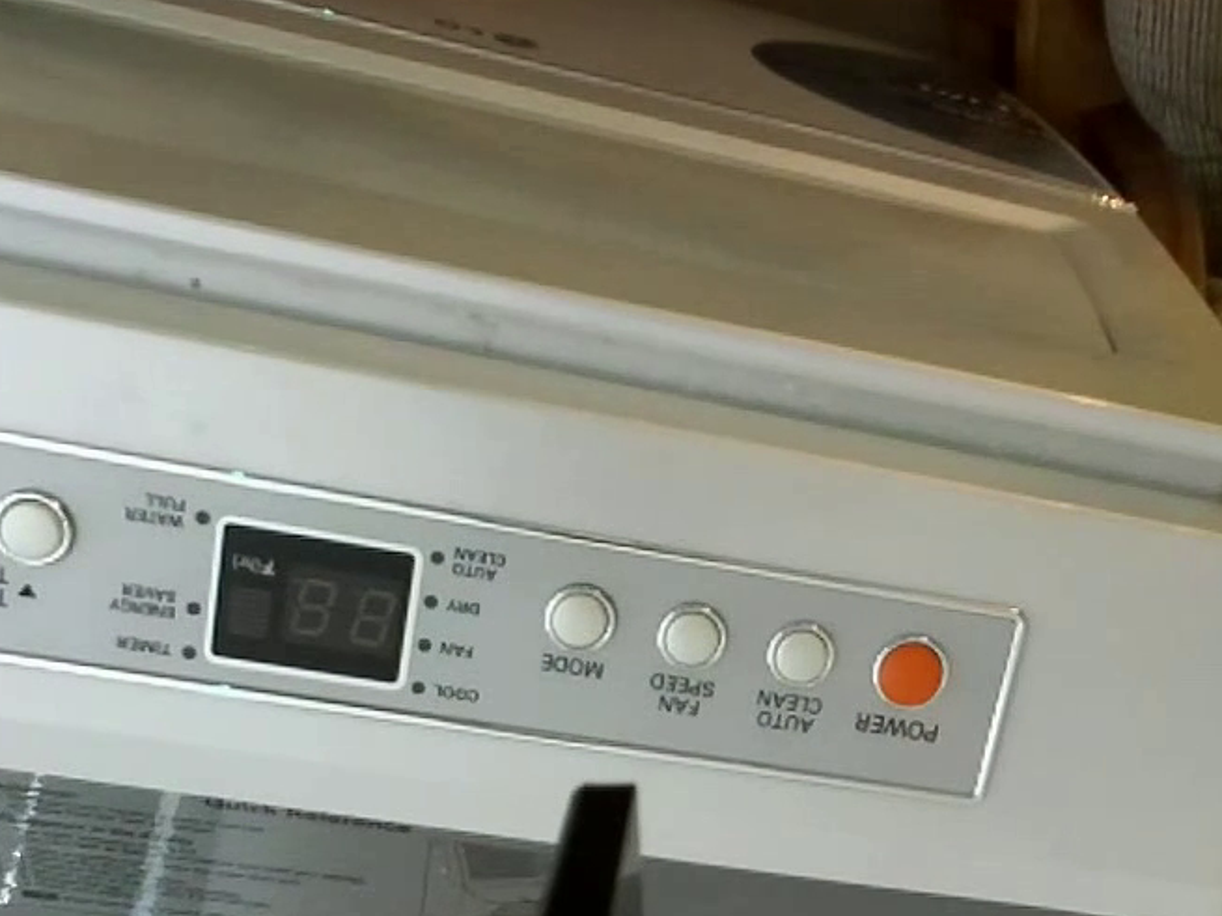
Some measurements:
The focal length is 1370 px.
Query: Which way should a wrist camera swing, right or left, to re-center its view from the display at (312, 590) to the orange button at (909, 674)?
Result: right
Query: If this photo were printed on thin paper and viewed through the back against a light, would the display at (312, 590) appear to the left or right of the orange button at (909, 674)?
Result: right
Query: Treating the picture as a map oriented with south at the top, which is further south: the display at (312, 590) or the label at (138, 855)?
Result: the display
